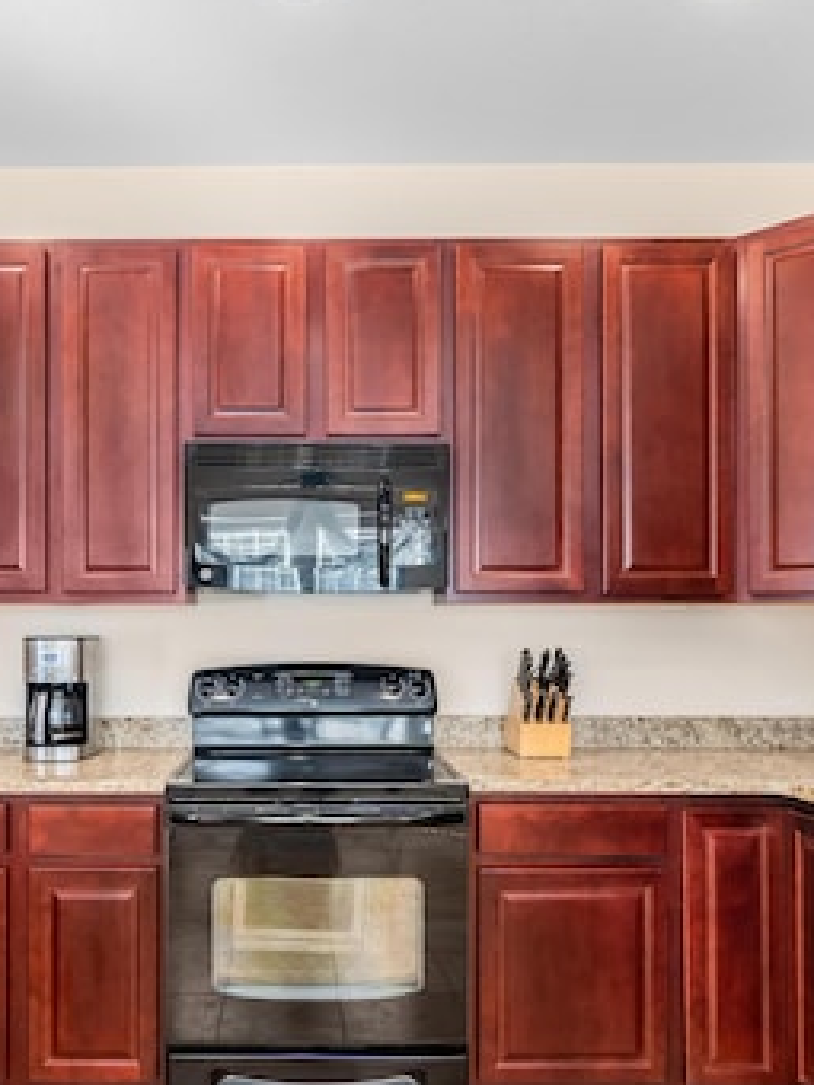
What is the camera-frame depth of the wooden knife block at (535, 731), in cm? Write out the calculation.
Edges: (514, 688), (514, 757)
Actual span across the view: about 20.2 cm
Span in the image = 757 - 688 = 69 px
Focal length: about 970 px
Depth = focal length * actual span / span in the image = 970 * 20.2 / 69 = 284.0 cm
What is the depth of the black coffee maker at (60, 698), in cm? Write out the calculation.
Edges: (60, 635), (60, 762)
Actual span across the view: about 37.9 cm
Span in the image = 762 - 635 = 127 px
Depth = focal length * actual span / span in the image = 970 * 37.9 / 127 = 289.5 cm
